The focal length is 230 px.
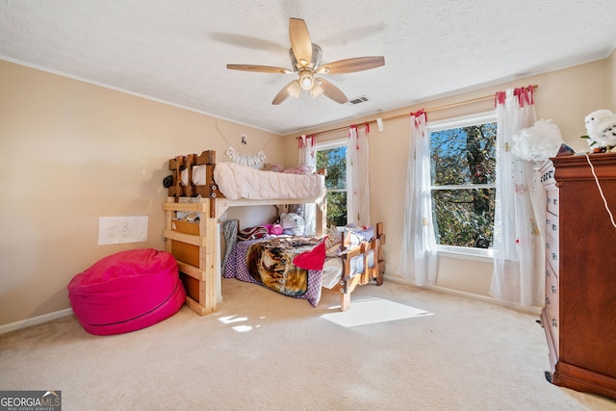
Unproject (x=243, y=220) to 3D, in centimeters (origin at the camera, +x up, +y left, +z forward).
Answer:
(-26, 108, 394)

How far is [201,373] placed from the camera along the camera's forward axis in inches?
60.6

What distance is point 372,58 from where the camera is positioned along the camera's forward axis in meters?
1.64

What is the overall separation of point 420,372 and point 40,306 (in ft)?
10.9

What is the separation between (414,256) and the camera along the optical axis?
2.97 m

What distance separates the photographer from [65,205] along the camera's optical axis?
2330 millimetres

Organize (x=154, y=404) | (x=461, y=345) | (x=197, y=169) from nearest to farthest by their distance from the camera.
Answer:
1. (x=154, y=404)
2. (x=461, y=345)
3. (x=197, y=169)

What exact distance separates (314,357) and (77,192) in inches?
110

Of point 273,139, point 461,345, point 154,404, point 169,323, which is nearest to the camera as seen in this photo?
point 154,404

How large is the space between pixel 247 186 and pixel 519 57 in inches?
111

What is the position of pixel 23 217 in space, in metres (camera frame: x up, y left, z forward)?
(-0.11, 2.59, 2.12)

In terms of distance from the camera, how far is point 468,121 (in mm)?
2770

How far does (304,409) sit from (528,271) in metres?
2.47

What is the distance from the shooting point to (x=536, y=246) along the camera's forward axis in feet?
7.56

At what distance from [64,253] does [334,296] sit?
284 centimetres

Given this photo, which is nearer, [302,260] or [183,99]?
[302,260]

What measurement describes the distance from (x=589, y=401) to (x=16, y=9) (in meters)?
4.19

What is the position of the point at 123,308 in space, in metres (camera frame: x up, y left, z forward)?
(-0.88, 1.57, 1.99)

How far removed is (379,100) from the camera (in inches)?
118

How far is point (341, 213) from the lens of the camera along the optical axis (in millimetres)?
3920

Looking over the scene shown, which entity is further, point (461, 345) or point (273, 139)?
point (273, 139)

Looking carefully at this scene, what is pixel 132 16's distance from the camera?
158 cm

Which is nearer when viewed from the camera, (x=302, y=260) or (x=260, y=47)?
(x=260, y=47)
